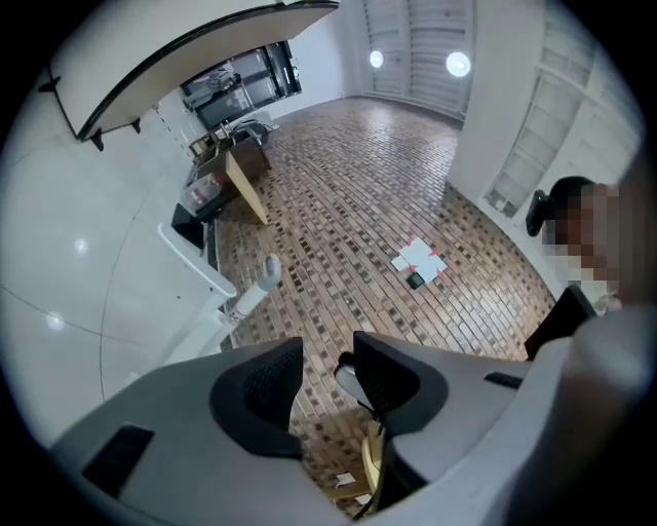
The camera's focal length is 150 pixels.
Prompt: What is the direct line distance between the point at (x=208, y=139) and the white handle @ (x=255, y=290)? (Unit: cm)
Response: It's about 365.2 cm.

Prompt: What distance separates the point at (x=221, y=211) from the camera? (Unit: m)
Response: Somewhere near 1.623 m.

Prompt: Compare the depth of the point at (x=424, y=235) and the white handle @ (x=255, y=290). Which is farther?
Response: the point at (x=424, y=235)

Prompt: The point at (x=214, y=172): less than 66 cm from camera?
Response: no

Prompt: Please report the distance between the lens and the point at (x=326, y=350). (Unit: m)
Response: Around 0.803 m.

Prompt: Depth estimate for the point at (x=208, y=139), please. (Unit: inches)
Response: The point at (x=208, y=139) sits about 78.9 in away.

